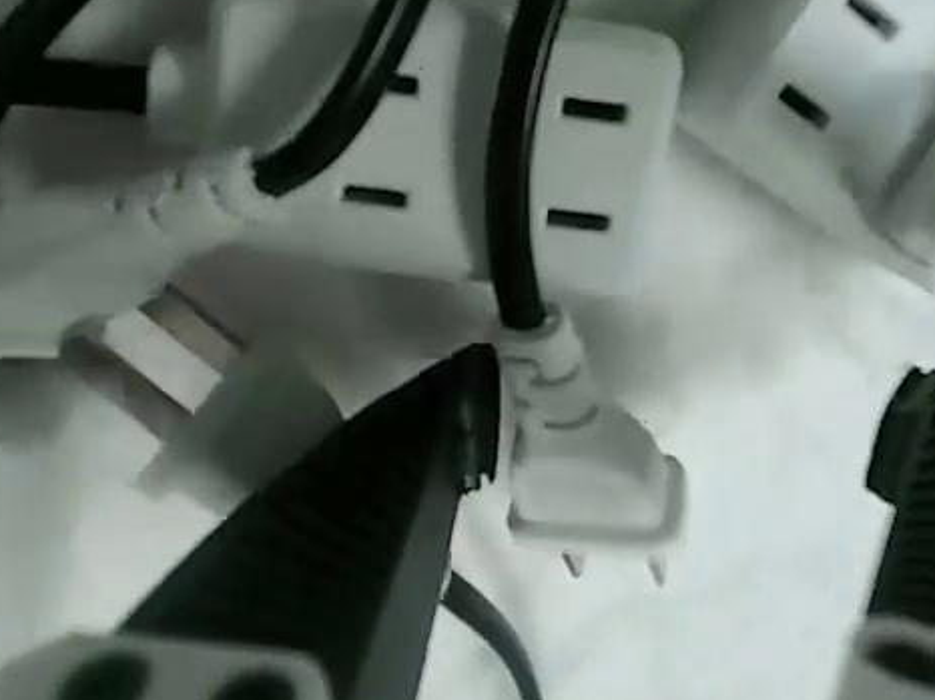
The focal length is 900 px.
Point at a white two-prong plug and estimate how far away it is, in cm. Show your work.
Location: (598, 488)
Edge pixels: (512, 452), (654, 441)
Apparent size = √((654 − 512)² + (452 − 441)²) = 142 px
Real size ≈ 1.9 cm
Depth = focal length × real size ÷ apparent size = 900 × 1.9 ÷ 142 = 12.0 cm
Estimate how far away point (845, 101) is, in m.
0.109
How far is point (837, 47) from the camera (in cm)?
10.7
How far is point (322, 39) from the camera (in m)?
0.099
